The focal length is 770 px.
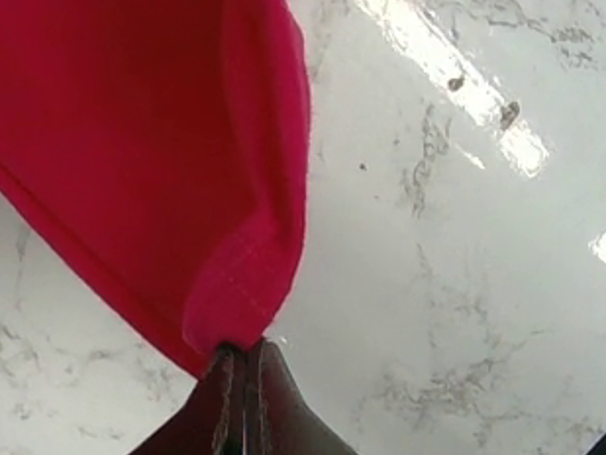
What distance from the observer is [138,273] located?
0.228m

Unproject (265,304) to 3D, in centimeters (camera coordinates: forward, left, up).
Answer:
(15.3, 0.8, -1.6)

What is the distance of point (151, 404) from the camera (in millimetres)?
277

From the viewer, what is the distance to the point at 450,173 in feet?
0.948

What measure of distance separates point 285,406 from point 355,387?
0.197 m

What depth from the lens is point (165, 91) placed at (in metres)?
0.228

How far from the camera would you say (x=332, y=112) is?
0.888 ft

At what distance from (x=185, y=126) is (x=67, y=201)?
42mm

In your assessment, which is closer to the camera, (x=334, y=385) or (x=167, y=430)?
(x=167, y=430)

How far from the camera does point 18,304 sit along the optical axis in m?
0.255

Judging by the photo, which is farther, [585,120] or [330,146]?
[585,120]

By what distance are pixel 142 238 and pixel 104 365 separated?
66 mm

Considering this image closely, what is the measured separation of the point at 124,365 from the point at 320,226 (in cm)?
8.6

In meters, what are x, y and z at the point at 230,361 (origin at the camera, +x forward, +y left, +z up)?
(0.131, 0.013, -0.023)

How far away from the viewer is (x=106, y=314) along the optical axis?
26.4 cm

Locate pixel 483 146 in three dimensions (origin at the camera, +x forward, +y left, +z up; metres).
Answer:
(0.290, -0.066, 0.030)

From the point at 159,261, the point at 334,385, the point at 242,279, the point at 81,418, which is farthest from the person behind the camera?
the point at 334,385

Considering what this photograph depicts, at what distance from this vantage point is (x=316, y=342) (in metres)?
0.290

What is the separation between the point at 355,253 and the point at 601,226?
10.3 cm

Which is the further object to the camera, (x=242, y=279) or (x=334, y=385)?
(x=334, y=385)

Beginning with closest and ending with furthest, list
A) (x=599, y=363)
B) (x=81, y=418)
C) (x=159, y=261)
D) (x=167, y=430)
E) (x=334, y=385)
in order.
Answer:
(x=167, y=430) < (x=159, y=261) < (x=81, y=418) < (x=334, y=385) < (x=599, y=363)

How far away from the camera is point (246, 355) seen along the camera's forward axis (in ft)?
0.446
